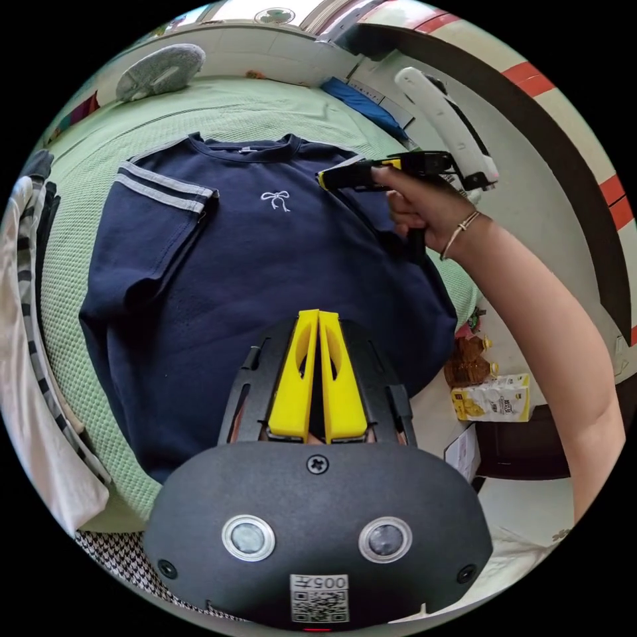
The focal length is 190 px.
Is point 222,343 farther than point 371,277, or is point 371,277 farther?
point 371,277

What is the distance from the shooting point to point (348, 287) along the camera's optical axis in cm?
26.6

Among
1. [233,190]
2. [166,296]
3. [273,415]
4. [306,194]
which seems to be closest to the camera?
[273,415]

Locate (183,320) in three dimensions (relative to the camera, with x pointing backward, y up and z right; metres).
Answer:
(-0.172, 0.001, -0.154)

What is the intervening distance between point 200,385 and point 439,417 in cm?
162.0

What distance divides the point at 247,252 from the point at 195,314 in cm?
10.0

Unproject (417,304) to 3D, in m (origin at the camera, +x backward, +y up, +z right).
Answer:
(-0.319, 0.032, 0.176)

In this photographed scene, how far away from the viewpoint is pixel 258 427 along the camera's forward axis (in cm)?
6.1

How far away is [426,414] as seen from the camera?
112.6 cm

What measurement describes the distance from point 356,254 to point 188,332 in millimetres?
261

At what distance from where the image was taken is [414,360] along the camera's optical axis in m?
0.301

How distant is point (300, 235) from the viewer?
0.253 meters

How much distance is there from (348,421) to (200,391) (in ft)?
0.565

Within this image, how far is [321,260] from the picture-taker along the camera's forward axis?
25.9cm

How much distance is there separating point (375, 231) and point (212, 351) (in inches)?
12.88

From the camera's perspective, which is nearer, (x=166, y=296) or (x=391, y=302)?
(x=166, y=296)

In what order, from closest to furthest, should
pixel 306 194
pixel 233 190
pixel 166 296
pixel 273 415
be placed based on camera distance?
pixel 273 415
pixel 166 296
pixel 233 190
pixel 306 194

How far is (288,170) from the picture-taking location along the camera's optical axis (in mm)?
269

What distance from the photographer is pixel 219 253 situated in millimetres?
204

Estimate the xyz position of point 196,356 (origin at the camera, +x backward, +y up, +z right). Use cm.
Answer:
(-17.1, -3.7, -13.4)

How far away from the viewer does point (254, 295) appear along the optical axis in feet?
0.699

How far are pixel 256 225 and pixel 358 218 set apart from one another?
0.603ft
